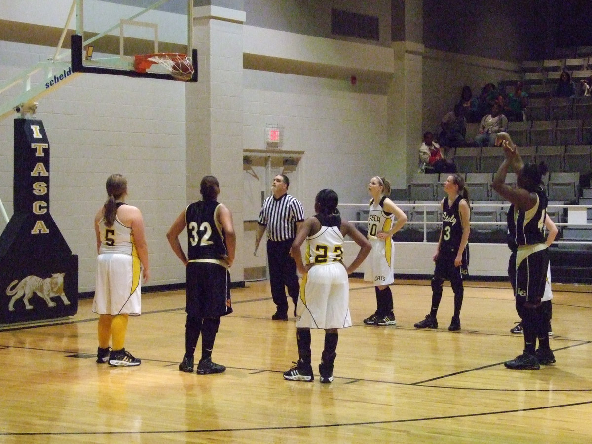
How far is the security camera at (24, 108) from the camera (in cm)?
1043.8
